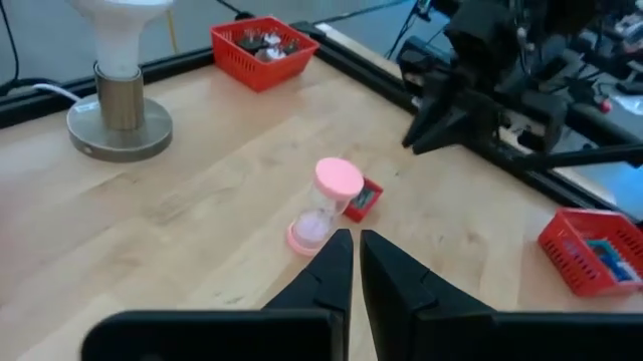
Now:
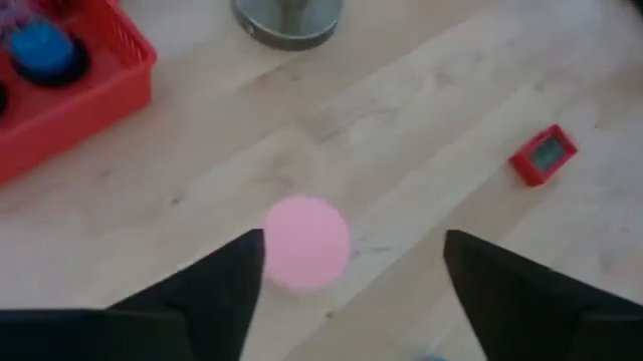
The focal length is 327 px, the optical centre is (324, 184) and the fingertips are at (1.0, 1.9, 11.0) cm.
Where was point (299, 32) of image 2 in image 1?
[139, 145]
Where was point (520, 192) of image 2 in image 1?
[351, 226]
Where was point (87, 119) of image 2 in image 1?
out of view
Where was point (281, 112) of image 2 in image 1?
[123, 208]
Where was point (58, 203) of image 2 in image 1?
out of view
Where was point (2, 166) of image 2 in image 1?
out of view
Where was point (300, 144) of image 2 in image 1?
[143, 230]
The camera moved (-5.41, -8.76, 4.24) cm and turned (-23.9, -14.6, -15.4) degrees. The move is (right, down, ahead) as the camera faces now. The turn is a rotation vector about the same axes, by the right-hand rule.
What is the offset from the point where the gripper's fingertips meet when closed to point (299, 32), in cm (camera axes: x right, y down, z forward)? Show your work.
In image 1: (139, 145)
Lens distortion: small
Corrected for the turn = (139, 145) rotated by (23.9, 14.6, 15.4) degrees = (252, -39)
Disparity in y = -39 - 32 = -71 px
Pixels from centre = -39 - 184 = -223 px
Depth = (focal length * move down - pixels from centre * move ahead) / disparity = (327 * (-8.76) - (-223) * 4.24) / (-71) = (-2864.52 - (-945.52)) / (-71) = -1919 / (-71) = 27.0 cm
Right of the camera = (x - centre x) * depth / focal length = (299 - 324) * 27.0 / 327 = -2.1 cm
Down from the camera = (y - centre y) * depth / focal length = (32 - 184) * 27.0 / 327 = -12.6 cm
From the fingertips = (right, down, depth) - fingertips = (-2.1, -12.6, 27.0) - (1.0, 1.9, 11.0) = (-3.1, -14.5, 16.0) cm
Between the fingers? no
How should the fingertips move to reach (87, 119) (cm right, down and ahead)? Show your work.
In image 1: out of view, so can't triangulate
Depth by eye: about 20.8 cm
Right of the camera: about -15.3 cm
Down from the camera: about -4.2 cm
From the fingertips = (right, down, depth) - fingertips = (-15.3, -4.2, 20.8) - (1.0, 1.9, 11.0) = (-16.3, -6.1, 9.8) cm
Between the fingers? no
